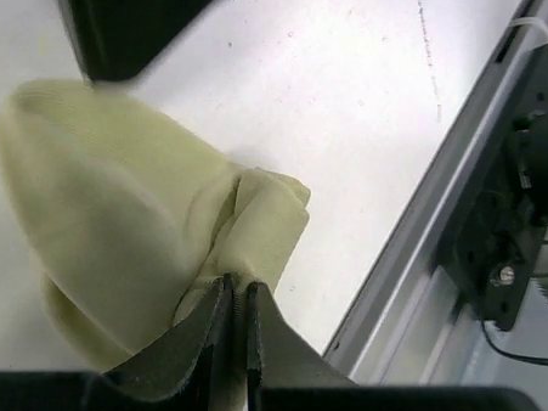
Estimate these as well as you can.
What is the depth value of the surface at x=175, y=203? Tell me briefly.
Roughly 0.15 meters.
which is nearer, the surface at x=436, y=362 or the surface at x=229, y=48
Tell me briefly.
Should be the surface at x=229, y=48.
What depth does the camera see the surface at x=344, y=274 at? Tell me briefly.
Somewhere near 0.20 meters.
